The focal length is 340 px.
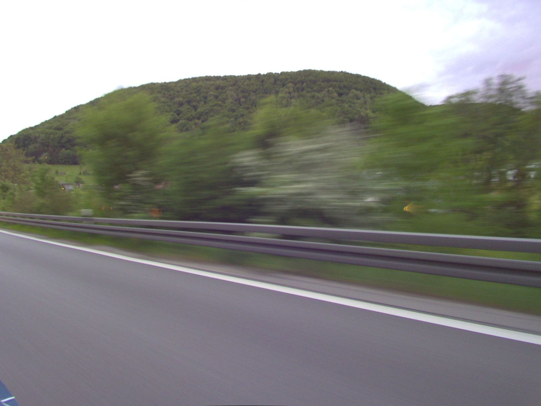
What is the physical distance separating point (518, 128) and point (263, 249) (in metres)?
58.4

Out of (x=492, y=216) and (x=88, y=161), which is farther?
(x=492, y=216)

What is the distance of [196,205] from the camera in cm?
1300

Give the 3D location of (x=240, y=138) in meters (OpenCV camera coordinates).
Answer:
(-1.20, -2.44, 13.15)

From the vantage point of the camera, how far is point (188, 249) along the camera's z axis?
30.3 ft

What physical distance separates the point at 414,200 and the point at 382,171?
1.96 meters

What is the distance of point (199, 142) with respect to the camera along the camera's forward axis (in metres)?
12.0

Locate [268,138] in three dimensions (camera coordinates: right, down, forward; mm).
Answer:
(-95, -2409, 13002)

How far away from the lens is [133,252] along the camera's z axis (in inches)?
421

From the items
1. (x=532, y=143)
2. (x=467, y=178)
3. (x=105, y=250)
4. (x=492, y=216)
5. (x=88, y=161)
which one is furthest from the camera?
(x=532, y=143)

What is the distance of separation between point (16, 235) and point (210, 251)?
53.0 feet

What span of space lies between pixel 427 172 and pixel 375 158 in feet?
6.64

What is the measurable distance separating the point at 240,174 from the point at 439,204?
7.63 meters

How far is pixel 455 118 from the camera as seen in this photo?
13.6 metres

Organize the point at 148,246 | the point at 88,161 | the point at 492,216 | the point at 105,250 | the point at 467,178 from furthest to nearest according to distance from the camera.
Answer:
the point at 492,216
the point at 88,161
the point at 467,178
the point at 105,250
the point at 148,246

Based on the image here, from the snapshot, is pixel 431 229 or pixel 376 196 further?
pixel 376 196

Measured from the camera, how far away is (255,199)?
36.0 ft

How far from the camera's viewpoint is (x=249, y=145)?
13.2 metres

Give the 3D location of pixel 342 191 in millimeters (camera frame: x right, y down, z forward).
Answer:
(2272, -365, 11019)

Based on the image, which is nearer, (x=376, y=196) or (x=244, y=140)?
(x=376, y=196)

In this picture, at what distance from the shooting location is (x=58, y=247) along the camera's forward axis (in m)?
12.9

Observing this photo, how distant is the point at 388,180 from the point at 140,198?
1083 centimetres

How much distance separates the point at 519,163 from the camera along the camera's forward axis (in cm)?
4523
